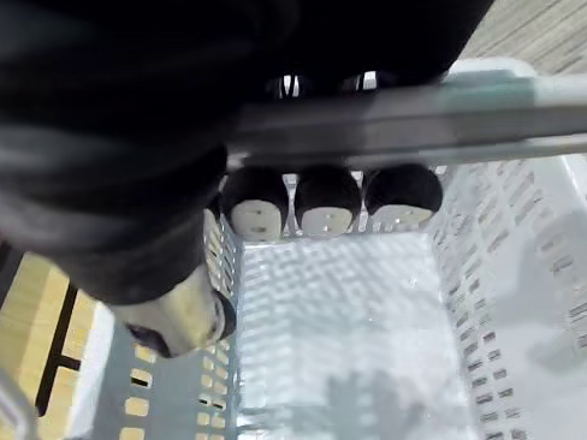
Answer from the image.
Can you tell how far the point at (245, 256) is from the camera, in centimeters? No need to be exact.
40 cm.
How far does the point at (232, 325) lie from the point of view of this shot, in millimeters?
127 mm.
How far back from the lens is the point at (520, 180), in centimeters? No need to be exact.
25 cm.
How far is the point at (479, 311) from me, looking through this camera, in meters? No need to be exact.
0.30 m.
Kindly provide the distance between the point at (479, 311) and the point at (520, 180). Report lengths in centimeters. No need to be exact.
11 cm.
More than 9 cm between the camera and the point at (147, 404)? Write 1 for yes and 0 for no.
1
